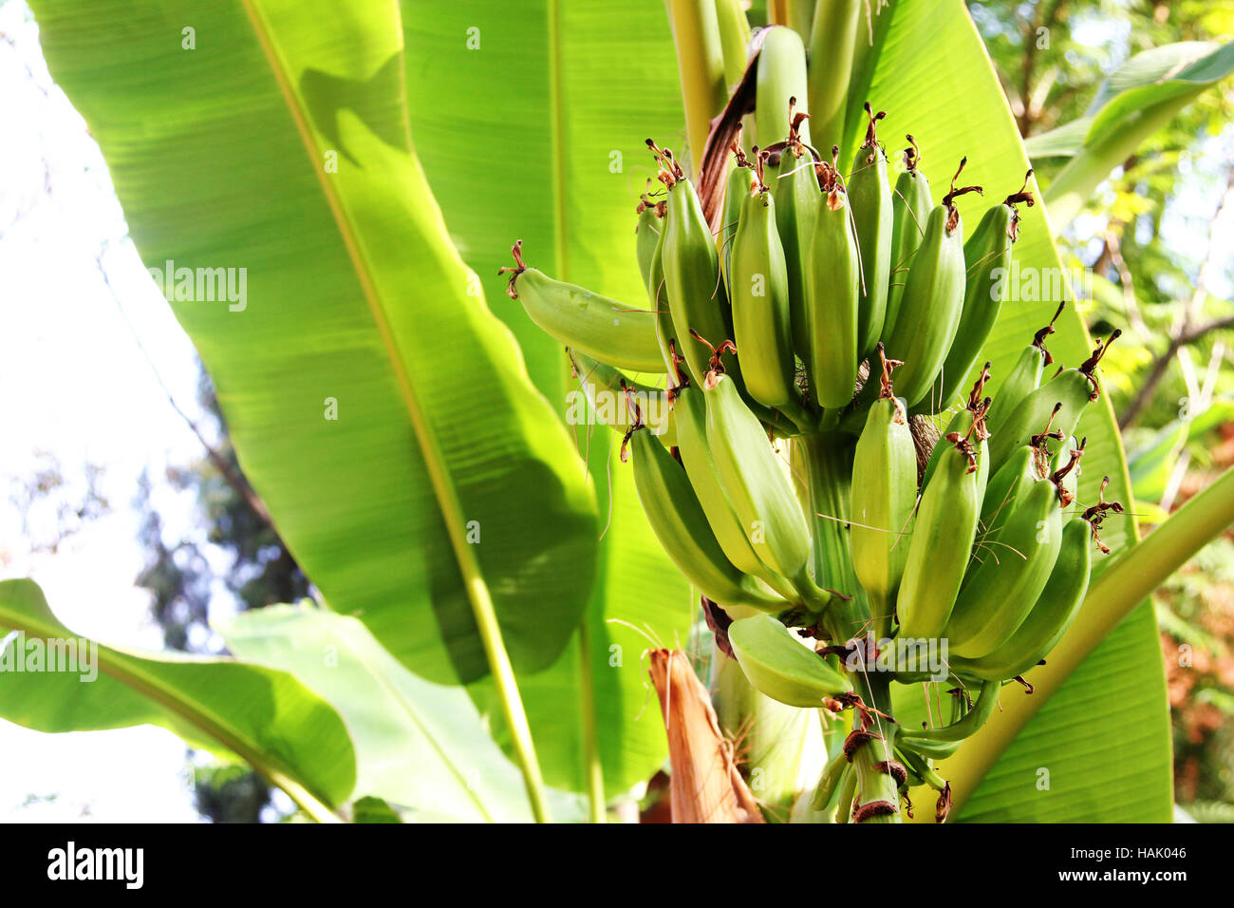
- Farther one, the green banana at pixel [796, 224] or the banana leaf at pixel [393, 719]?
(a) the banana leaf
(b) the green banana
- a
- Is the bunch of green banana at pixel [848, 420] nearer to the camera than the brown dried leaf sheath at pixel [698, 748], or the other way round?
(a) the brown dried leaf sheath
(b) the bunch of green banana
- b
